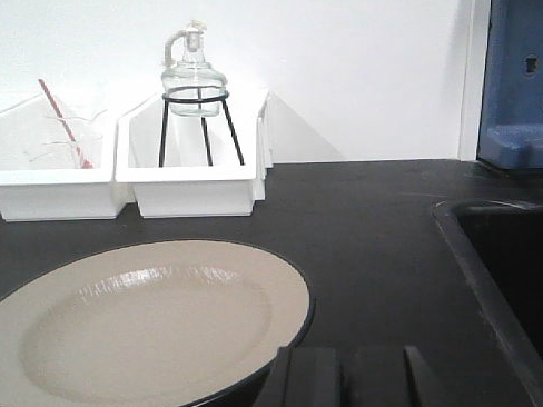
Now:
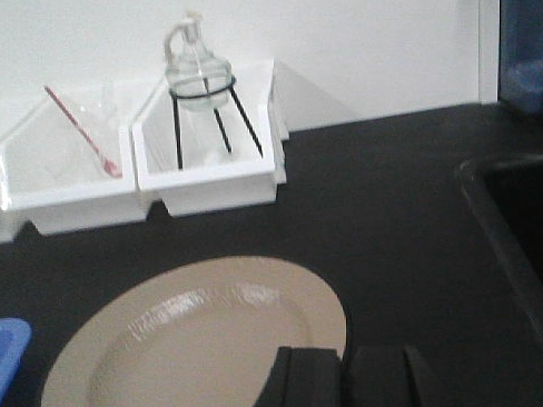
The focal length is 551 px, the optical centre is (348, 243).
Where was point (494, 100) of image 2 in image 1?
[473, 159]
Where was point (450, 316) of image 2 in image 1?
[415, 322]
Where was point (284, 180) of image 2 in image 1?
[262, 197]
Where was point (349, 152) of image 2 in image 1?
[330, 184]
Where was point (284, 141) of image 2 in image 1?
[267, 168]
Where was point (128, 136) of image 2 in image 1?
[114, 128]
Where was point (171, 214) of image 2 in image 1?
[143, 215]
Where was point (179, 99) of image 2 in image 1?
[171, 102]
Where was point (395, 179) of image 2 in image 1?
[372, 208]
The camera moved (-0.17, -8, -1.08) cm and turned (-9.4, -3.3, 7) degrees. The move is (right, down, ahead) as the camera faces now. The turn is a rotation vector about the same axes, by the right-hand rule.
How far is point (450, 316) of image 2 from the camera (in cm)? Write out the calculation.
In image 1: (415, 322)
Lens distortion: small
Without the rotation = (415, 322) rotated by (9.4, 3.3, -7) degrees = (450, 221)
Shift in y = 221 − 316 = -95 px
Pixels from centre = 221 − 243 = -22 px
Depth = (focal length × move down − pixels from centre × move ahead) / shift = (551 × (-8) − (-22) × (-1.08)) / (-95) = (-4408 − 23.76) / (-95) = -4431.76 / (-95) = 46.7 cm
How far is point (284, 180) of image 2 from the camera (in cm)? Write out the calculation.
In image 1: (262, 197)
Lens distortion: small
Without the rotation = (262, 197) rotated by (9.4, 3.3, -7) degrees = (282, 114)
Shift in y = 114 − 180 = -66 px
Pixels from centre = 114 − 243 = -129 px
Depth = (focal length × move down − pixels from centre × move ahead) / shift = (551 × (-8) − (-129) × (-1.08)) / (-66) = (-4408 − 139.32) / (-66) = -4547.32 / (-66) = 68.9 cm
